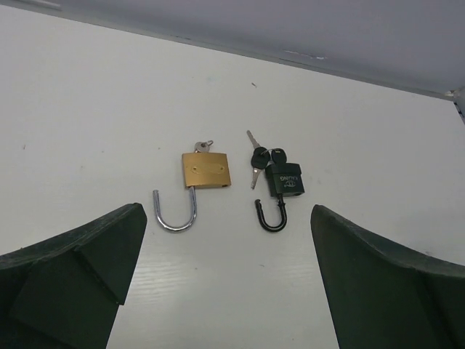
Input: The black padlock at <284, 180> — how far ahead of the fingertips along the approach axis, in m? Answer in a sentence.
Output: Moving straight along its axis, the tool tip reaches the level of the black padlock at <284, 180> after 0.185 metres.
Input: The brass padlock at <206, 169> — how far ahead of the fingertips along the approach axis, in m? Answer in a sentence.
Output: Moving straight along its axis, the tool tip reaches the level of the brass padlock at <206, 169> after 0.181 metres.
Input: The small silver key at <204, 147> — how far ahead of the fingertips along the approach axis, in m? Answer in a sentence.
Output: Moving straight along its axis, the tool tip reaches the level of the small silver key at <204, 147> after 0.228 metres.
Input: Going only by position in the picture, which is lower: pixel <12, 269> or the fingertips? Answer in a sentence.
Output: In the picture, pixel <12, 269> appears lower than the fingertips.
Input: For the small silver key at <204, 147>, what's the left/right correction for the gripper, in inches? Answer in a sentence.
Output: With respect to the gripper tips, the lateral displacement of the small silver key at <204, 147> is 1.8 inches to the left.
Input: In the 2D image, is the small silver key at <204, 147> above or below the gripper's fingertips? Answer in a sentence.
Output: The small silver key at <204, 147> appears above the gripper's fingertips in the 2D image.
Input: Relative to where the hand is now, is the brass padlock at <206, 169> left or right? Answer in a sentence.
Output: For alignment with the brass padlock at <206, 169>, the direction of travel is left.
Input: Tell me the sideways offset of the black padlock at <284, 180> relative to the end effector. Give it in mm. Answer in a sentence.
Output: The side-to-side move that centers the gripper on the black padlock at <284, 180> is 75 millimetres to the right.
